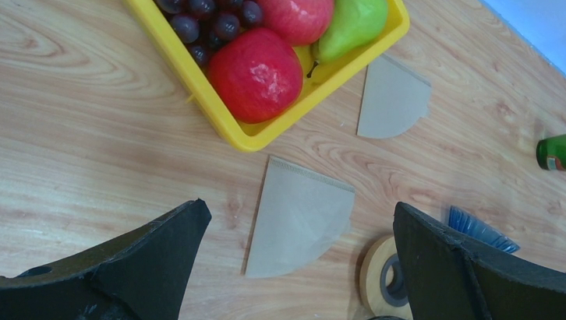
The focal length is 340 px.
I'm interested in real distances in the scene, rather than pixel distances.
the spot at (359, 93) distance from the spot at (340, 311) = 252mm
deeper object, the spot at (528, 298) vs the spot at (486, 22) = the spot at (486, 22)
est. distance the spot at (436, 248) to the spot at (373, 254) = 278mm
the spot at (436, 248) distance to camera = 100mm
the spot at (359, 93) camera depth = 400mm
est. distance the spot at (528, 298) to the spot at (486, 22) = 616mm
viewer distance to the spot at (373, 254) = 363mm
